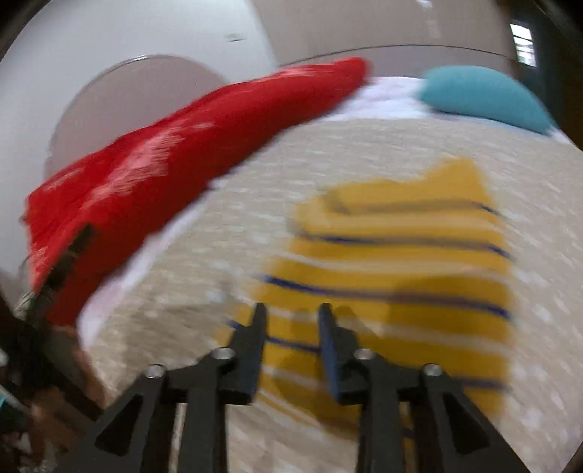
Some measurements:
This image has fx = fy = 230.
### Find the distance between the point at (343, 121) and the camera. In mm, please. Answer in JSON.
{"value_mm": 487}

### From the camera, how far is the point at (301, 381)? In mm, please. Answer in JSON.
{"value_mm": 152}

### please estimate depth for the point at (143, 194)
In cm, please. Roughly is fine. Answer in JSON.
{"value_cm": 39}

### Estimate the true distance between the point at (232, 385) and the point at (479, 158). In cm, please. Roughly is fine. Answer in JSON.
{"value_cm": 43}

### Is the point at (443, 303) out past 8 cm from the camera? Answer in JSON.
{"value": true}

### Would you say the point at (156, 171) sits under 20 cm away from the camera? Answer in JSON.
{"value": false}

